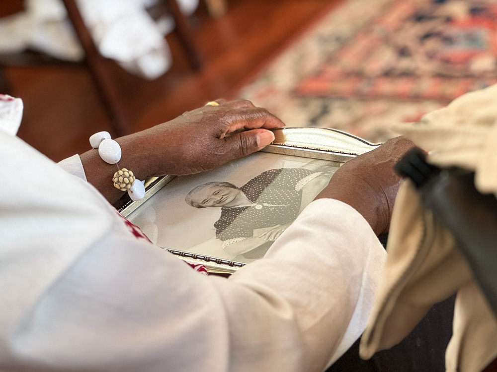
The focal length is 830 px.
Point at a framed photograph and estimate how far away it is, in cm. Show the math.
Pixel: (243, 199)
Edge pixels: (151, 239), (374, 144)
Span in the image = √((374 - 151)² + (239 - 144)²) = 242 px
Actual span ≈ 23.6 cm
Distance from the camera = focal length · actual span / span in the image = 830 · 23.6 / 242 = 80.9 cm
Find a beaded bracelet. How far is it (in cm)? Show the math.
Pixel: (113, 158)
Edge pixels: (96, 133), (139, 199)
Span in the image = √((139 - 96)² + (199 - 133)²) = 79 px
Actual span ≈ 7.9 cm
Distance from the camera = focal length · actual span / span in the image = 830 · 7.9 / 79 = 83.0 cm
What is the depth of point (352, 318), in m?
0.68
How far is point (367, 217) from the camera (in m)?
0.69
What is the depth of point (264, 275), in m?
0.66
